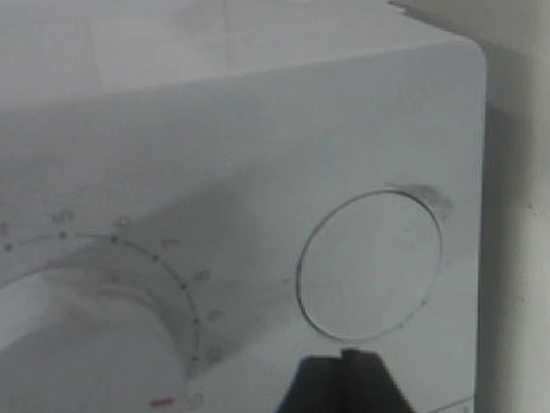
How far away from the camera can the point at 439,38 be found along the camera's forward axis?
0.140m

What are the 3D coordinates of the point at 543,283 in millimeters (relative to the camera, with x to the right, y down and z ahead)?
(65, 19, 165)

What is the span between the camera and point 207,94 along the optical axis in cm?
12.4

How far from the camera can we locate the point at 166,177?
0.126 metres

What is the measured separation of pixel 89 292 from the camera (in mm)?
119

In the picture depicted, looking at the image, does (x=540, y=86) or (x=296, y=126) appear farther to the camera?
(x=540, y=86)

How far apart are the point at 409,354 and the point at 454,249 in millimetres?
27

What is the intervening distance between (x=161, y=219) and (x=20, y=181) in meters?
0.024

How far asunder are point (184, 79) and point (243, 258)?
3.5cm

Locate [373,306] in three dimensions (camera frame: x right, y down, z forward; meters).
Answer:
(0.021, 0.022, 0.151)

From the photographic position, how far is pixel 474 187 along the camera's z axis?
150 mm

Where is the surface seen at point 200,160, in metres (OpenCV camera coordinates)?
(-0.013, -0.008, 0.127)

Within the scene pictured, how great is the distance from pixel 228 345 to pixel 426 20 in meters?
0.105

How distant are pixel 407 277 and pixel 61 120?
0.078 m

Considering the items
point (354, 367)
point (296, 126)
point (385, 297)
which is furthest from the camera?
point (385, 297)

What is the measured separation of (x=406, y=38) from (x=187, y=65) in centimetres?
4.4

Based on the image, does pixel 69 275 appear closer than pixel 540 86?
Yes

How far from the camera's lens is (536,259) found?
0.166m

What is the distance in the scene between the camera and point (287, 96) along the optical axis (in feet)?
0.424

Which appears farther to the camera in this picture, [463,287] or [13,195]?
[463,287]

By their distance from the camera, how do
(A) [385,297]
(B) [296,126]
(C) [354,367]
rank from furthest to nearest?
(A) [385,297], (B) [296,126], (C) [354,367]

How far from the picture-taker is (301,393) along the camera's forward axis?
99 mm

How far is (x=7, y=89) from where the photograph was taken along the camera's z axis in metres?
0.123
